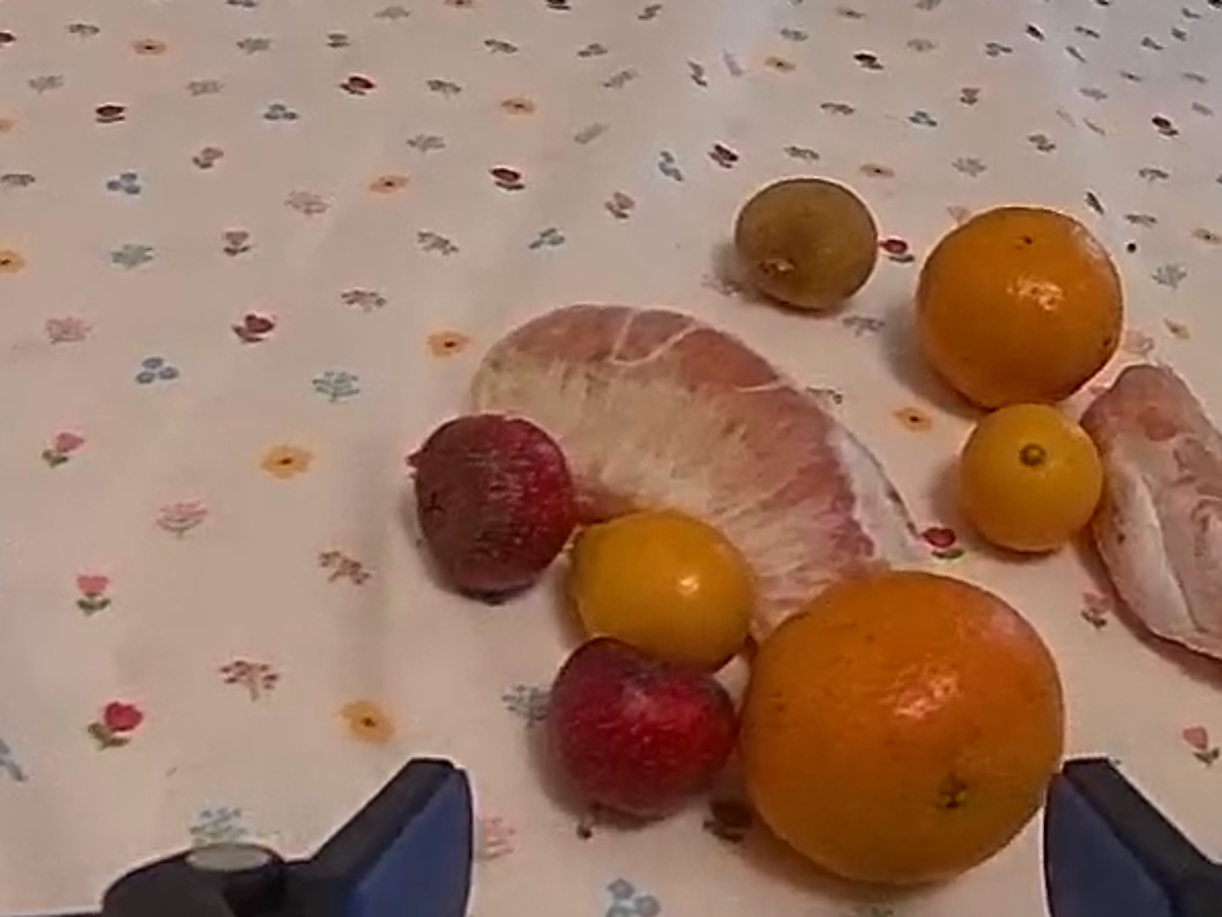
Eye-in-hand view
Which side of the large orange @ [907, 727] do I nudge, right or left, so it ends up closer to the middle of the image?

right

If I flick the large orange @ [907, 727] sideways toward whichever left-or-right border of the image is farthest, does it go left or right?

left

